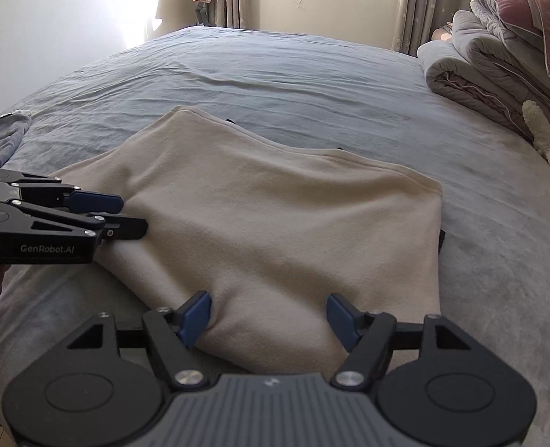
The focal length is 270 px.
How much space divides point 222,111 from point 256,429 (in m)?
0.422

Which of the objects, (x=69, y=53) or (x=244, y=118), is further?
(x=69, y=53)

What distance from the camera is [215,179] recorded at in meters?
0.241

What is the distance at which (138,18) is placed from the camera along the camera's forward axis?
1.553m

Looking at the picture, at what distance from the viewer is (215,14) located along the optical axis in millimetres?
2010

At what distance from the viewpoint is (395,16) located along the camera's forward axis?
167.4cm

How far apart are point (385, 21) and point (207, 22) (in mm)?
1648

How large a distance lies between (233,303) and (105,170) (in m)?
0.206

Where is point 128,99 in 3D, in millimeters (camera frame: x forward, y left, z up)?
(462, 298, 257)

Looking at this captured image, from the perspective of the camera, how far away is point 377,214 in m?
0.212

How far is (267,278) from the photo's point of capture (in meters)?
0.169

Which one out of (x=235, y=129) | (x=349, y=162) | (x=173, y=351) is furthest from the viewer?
(x=235, y=129)

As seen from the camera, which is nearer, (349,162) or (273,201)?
(273,201)

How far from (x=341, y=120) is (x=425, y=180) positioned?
19.2cm

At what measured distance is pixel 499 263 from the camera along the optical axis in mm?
198

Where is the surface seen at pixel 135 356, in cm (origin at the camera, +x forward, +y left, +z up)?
(12.5, 7.8, -7.4)

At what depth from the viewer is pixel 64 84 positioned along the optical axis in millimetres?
669

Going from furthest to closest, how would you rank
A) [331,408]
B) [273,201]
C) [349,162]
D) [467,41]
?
[467,41] > [349,162] > [273,201] > [331,408]

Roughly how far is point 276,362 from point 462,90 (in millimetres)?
818

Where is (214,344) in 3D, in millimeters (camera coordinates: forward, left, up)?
(141, 34, -68)

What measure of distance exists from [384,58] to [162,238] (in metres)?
1.135

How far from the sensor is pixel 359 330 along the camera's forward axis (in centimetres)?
9.1

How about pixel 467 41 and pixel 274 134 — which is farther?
pixel 467 41
